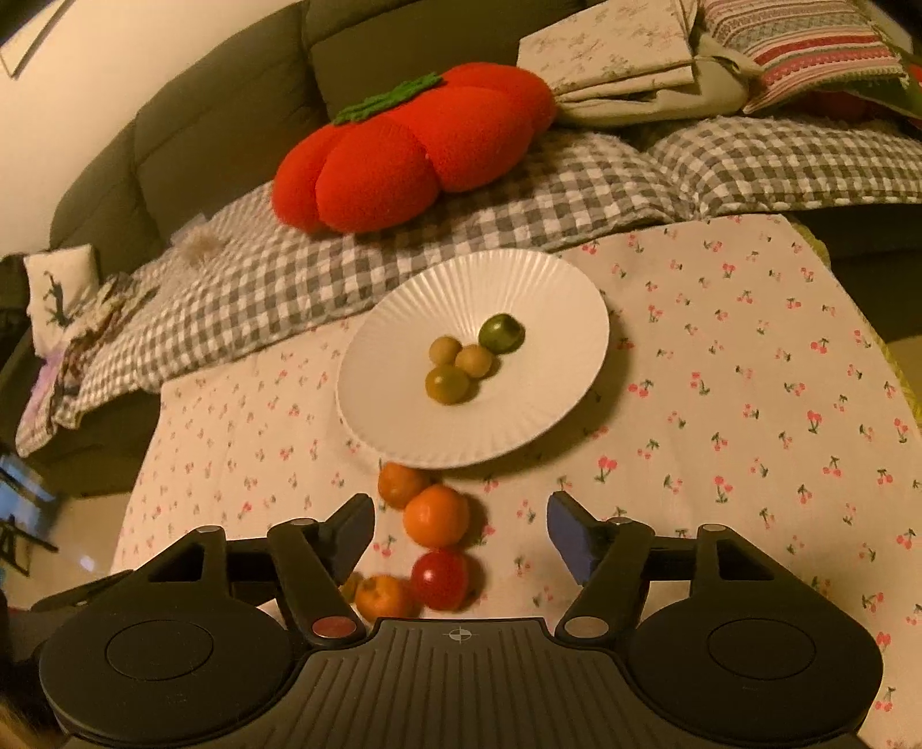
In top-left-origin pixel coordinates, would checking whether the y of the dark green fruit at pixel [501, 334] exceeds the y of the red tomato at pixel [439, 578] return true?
no
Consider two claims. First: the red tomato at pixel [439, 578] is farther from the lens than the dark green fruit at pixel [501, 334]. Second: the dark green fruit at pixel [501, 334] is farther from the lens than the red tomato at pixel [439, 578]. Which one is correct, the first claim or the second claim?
the second claim
